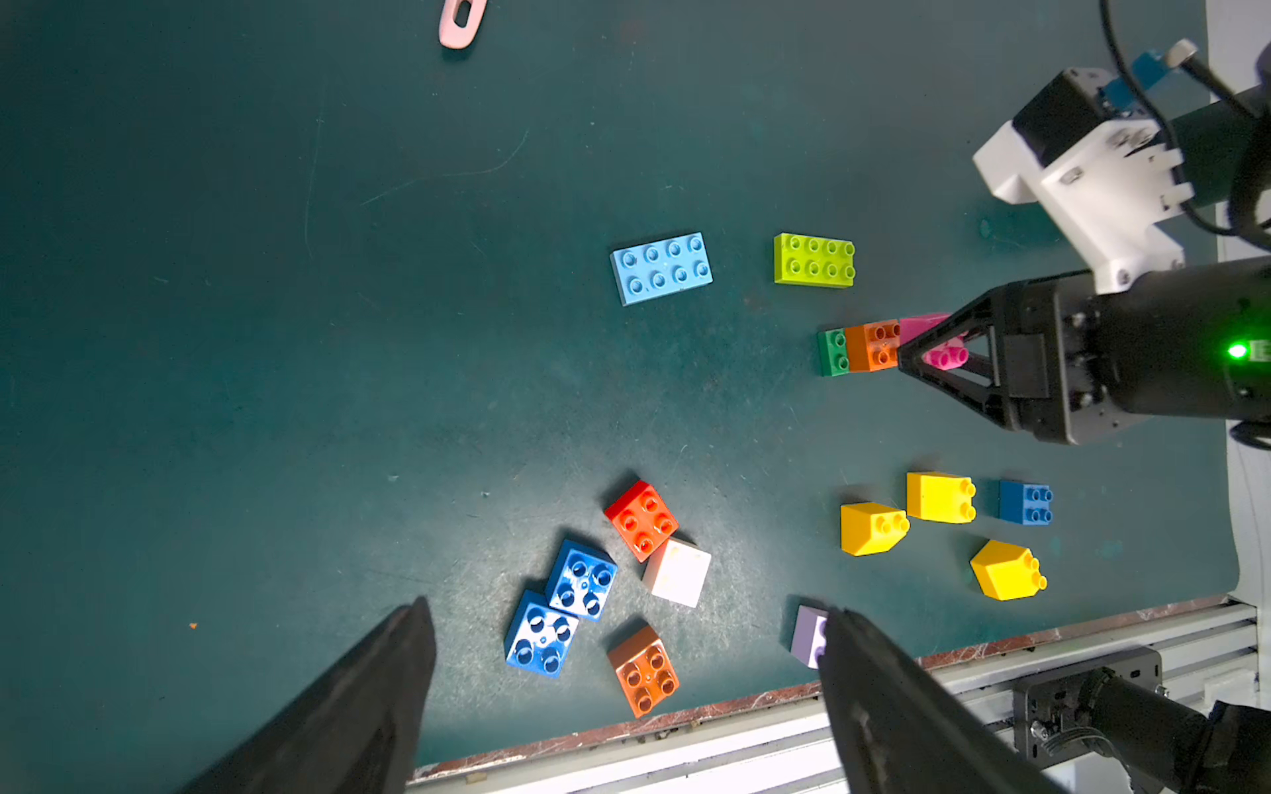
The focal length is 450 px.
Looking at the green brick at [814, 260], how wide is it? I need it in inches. It's about 1.3 in across.
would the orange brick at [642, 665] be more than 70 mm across no
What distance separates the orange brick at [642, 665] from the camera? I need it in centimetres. About 26.7 cm.
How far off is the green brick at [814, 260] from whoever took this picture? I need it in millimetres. The green brick at [814, 260] sits about 316 mm away.
